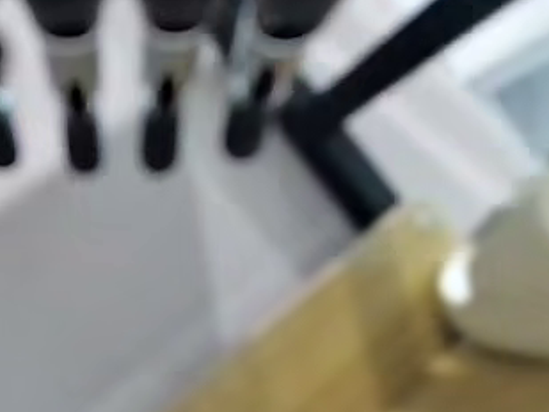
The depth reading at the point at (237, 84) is 0.142 m.
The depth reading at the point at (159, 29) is 0.126 m.
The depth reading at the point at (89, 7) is 0.095 m.
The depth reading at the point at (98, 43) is 0.131 m.
